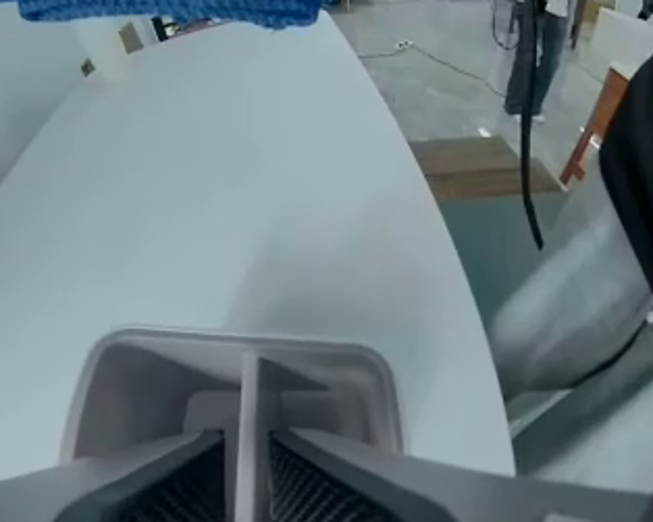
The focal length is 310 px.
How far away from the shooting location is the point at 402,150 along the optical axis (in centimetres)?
31.4

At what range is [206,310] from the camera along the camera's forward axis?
0.703ft

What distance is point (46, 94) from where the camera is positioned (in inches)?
23.01

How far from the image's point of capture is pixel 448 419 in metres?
0.17

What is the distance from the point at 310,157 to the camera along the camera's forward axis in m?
0.32

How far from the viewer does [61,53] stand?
2.047 ft

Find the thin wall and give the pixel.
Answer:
(246, 427)

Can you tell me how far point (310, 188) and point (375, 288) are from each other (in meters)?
0.12

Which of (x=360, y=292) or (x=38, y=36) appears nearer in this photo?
(x=360, y=292)

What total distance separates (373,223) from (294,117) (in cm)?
19.6

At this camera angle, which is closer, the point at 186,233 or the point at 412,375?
the point at 412,375

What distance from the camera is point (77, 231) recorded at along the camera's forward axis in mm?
275

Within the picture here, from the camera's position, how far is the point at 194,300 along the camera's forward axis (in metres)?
0.22

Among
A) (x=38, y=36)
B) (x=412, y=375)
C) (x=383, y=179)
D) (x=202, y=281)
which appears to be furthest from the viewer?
(x=38, y=36)

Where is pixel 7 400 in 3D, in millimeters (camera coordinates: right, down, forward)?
(-259, 120, 161)

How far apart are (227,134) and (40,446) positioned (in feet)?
1.24

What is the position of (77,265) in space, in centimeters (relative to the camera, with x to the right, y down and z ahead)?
(-24.3, 0.3, 24.7)

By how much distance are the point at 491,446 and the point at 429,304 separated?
0.09 metres
